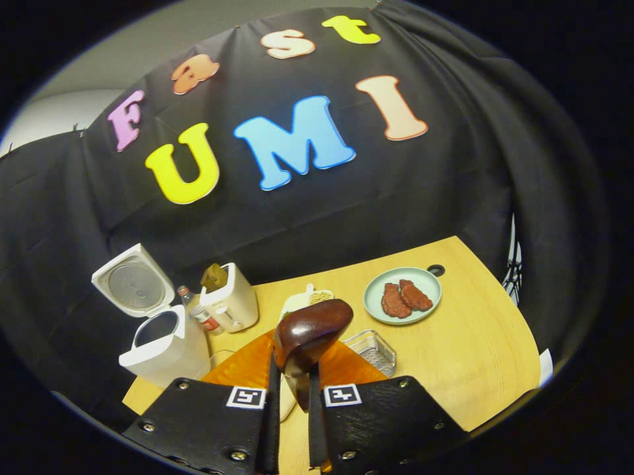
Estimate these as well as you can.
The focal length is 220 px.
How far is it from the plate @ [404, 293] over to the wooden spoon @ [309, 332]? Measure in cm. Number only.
48.1
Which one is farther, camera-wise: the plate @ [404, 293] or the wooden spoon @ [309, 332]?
plate
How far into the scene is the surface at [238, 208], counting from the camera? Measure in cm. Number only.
74.1
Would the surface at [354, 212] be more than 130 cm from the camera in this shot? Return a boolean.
false
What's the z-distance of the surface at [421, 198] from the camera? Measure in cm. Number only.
69.4
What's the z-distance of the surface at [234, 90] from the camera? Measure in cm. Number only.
54.0
